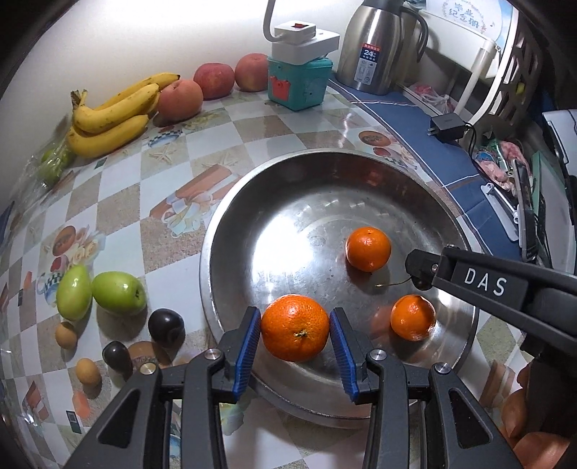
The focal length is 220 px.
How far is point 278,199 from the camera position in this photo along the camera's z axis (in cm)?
19.6

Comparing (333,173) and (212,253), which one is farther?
(333,173)

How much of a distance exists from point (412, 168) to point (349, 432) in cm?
30.6

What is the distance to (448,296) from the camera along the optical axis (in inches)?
6.61

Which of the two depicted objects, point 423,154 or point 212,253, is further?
point 423,154

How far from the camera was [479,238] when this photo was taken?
21.5 centimetres

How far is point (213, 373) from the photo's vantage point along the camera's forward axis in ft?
0.224

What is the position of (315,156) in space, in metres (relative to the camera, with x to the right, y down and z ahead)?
(0.022, -0.093, 0.197)

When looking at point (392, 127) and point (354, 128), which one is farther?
point (392, 127)

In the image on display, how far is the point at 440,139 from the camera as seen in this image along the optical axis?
30.8 centimetres

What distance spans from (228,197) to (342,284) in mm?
115

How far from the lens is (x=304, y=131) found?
0.852 ft

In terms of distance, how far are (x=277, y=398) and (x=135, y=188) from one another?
252mm

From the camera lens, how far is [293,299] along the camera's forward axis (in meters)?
0.122

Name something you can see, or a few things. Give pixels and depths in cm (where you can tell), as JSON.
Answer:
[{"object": "wide steel bowl", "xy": [289, 217], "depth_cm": 19.8}, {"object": "steel flask", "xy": [375, 47]}, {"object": "charger", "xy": [447, 126], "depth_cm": 28.1}, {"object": "teal box", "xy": [299, 83], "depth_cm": 24.3}]

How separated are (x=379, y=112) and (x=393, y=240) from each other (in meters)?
0.279

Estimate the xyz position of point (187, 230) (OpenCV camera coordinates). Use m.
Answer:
(-0.095, -0.021, 0.185)

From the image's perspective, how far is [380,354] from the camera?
0.243 ft
